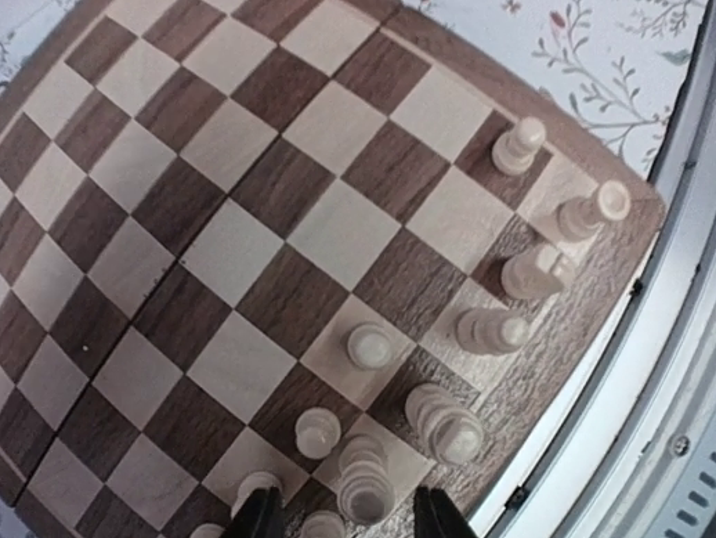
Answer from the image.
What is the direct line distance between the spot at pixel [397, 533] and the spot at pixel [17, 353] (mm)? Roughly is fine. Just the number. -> 172
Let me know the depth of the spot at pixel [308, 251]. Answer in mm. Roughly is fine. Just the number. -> 168
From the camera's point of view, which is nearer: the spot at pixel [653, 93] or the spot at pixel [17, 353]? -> spot at pixel [17, 353]
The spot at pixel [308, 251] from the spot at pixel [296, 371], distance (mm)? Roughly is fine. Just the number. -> 43
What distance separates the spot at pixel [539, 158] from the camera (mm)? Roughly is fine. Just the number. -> 172
